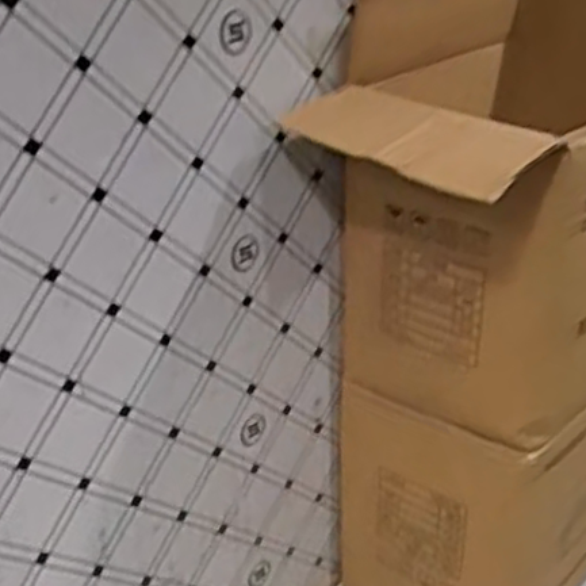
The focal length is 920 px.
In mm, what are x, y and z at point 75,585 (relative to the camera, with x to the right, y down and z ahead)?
(-320, 430, 1364)

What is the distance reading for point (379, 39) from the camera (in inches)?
58.20

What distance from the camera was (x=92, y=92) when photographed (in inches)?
44.67

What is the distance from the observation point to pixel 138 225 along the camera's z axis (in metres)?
1.255

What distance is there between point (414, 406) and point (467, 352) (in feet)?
0.623

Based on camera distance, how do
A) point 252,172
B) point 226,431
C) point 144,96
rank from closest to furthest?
1. point 144,96
2. point 252,172
3. point 226,431

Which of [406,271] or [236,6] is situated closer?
[236,6]

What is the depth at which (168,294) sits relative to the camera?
4.363 ft

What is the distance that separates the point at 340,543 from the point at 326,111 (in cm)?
92.9

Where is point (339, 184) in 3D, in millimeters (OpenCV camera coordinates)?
(76, -176, 1511)

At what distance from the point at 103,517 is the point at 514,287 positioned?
0.695m

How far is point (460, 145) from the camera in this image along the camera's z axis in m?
1.255

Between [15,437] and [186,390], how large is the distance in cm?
29.2

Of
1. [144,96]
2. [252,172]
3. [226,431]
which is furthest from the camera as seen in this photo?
[226,431]

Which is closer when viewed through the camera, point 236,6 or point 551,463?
point 236,6

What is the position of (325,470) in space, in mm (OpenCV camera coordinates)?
(63, 340, 1759)

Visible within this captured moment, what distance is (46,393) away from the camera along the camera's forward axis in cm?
122.2

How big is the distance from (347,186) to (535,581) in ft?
2.546

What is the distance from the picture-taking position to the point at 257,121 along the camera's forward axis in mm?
1351

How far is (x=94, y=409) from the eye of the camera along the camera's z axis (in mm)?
1288

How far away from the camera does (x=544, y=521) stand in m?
1.544

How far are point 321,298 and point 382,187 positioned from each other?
24.3 centimetres
